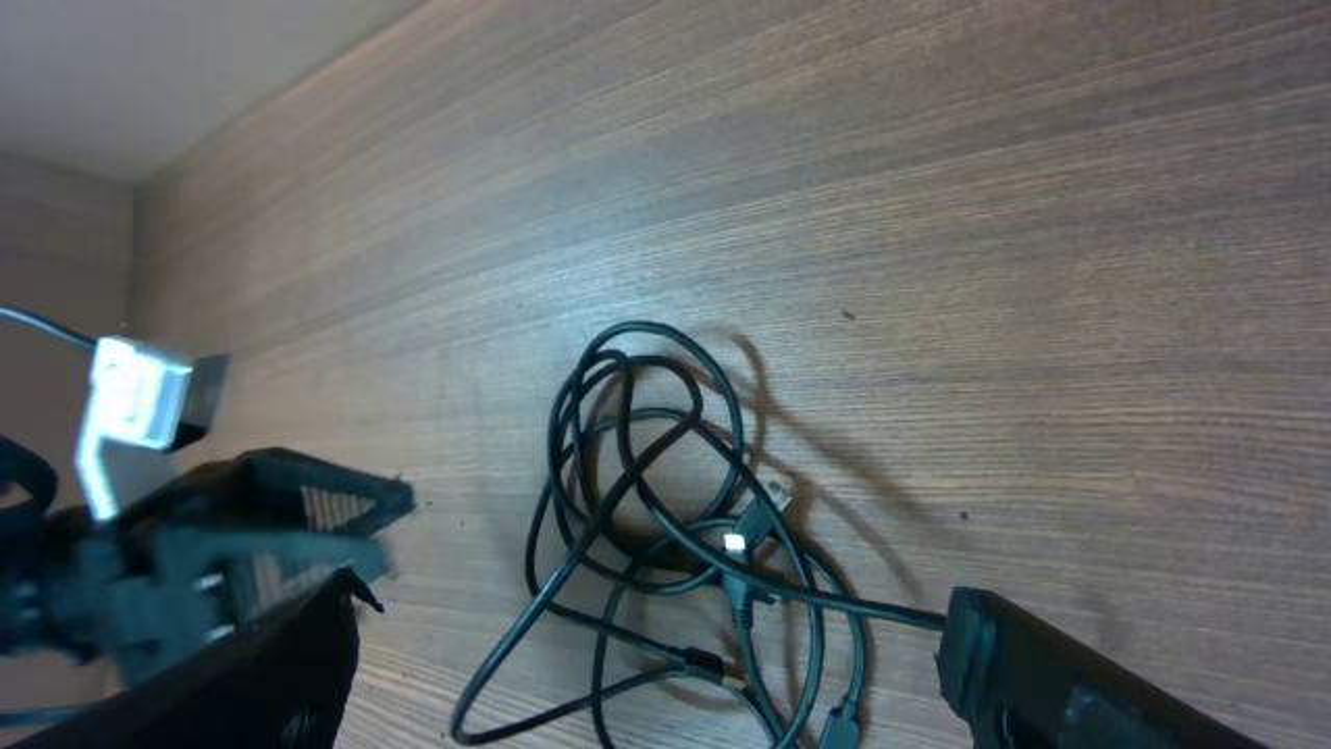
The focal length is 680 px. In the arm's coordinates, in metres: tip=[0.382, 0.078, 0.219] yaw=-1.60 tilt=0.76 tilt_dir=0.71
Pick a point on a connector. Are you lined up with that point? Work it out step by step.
Connector: pixel (843, 718)
Where the gripper would land, going straight down: (950, 505)
Offset right in the image ≈ -0.046 m
Offset up in the image ≈ -0.096 m
Image right, in the arm's axes = (cos(yaw), sin(yaw)) = (cos(-1.60), sin(-1.60)) = (-0.029, -1.000)
Image up, in the arm's axes = (-sin(yaw), cos(yaw)) = (1.000, -0.029)
Move = offset right * image right + offset up * image up = -0.046 * (-0.029, -1.000) + (-0.096) * (1.000, -0.029) = (-0.095, 0.049) m
New position = tip + move = (0.382, 0.078) + (-0.095, 0.049) = (0.287, 0.127) m
Distance to move = sqrt((-0.095)^2 + 0.049^2) = 0.107 m
Lined up (within 0.02 m)? 0.107 >= 0.02, so no
